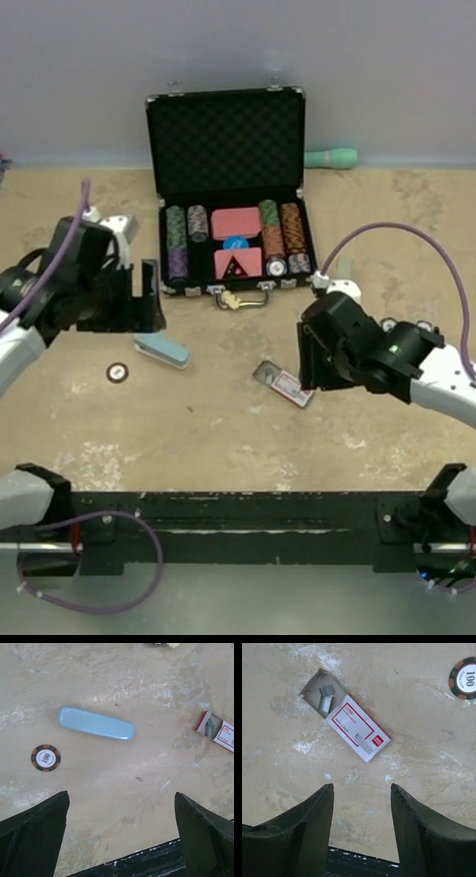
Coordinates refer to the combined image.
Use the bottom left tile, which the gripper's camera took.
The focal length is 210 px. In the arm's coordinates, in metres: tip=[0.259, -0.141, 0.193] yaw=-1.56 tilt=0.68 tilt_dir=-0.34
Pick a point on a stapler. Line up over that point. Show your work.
Stapler: pixel (96, 723)
Where the gripper would land: (94, 753)
Offset right in the image ≈ -0.001 m
Offset up in the image ≈ 0.047 m
Image right, in the arm's axes = (cos(yaw), sin(yaw)) = (cos(-1.56), sin(-1.56)) = (0.011, -1.000)
Image up, in the arm's axes = (-sin(yaw), cos(yaw)) = (1.000, 0.011)
Move = offset right × image right + offset up × image up = -0.001 × (0.011, -1.000) + 0.047 × (1.000, 0.011) = (0.047, 0.002) m
Target = tip + move = (0.259, -0.141) + (0.047, 0.002) = (0.306, -0.139) m
Length of the move = √(0.047² + 0.002²) = 0.047 m
Already lined up (within 0.02 m)? 0.047 ≥ 0.02, so no
